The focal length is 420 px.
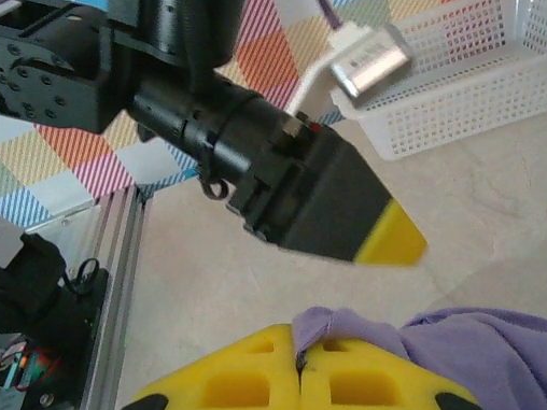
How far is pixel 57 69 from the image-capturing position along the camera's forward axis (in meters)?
0.219

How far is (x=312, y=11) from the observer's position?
0.651 metres

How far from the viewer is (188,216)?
0.651m

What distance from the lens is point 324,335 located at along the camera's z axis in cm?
8.4

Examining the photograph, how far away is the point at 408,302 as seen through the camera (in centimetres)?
41.0

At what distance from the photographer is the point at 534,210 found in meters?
0.434

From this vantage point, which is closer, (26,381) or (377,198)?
(377,198)

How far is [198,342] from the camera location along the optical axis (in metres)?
0.469

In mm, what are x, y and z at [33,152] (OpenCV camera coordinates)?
(-404, -90, 727)

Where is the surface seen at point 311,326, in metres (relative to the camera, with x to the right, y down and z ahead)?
(0.008, 0.025, 0.087)

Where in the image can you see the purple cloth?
[492,350]

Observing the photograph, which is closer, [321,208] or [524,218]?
[321,208]

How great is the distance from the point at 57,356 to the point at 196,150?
40.3 centimetres

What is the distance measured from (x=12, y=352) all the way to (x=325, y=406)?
583 mm

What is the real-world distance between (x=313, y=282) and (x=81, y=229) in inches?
18.05

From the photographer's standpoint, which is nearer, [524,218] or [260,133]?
[260,133]

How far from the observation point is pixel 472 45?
0.675 m

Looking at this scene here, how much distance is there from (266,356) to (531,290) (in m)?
0.382
